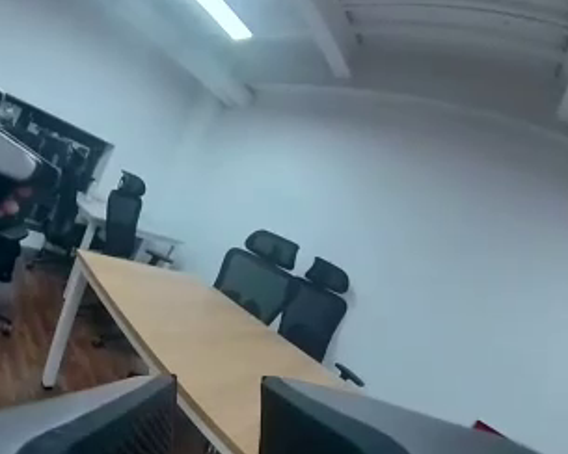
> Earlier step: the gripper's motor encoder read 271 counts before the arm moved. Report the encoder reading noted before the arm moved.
271 counts
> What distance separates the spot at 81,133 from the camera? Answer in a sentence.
It's roughly 6.0 ft from the lens.
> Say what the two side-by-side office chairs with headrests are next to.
They are next to the long wooden-topped table.
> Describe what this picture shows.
A tilted view of an office with a light wood table, black mesh chairs, white walls and a ceiling light, with the gripper's jaws at the bottom edge.
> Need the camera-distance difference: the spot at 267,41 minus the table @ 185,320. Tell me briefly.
Looks like 4.8 ft.
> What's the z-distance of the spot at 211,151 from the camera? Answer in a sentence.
I'd estimate 7.9 ft.
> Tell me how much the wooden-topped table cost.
Can't tell from the photo.
